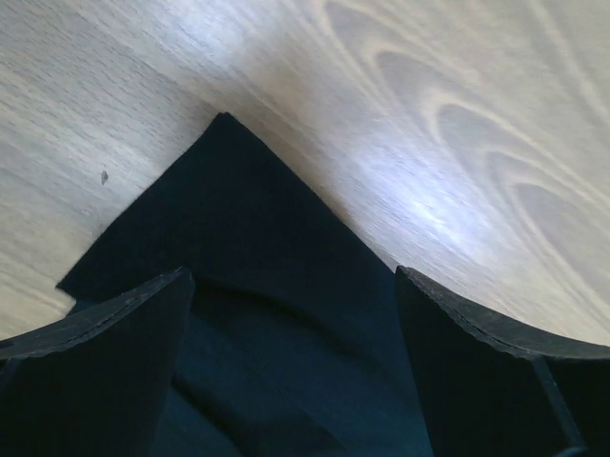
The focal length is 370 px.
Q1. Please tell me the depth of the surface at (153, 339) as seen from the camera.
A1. 11.5 cm.

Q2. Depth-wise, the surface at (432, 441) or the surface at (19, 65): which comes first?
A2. The surface at (432, 441).

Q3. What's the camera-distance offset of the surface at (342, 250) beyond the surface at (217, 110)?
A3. 2.6 cm.

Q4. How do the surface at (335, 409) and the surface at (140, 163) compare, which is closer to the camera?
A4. The surface at (140, 163).

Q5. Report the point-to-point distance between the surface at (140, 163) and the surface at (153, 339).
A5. 7.4 cm.

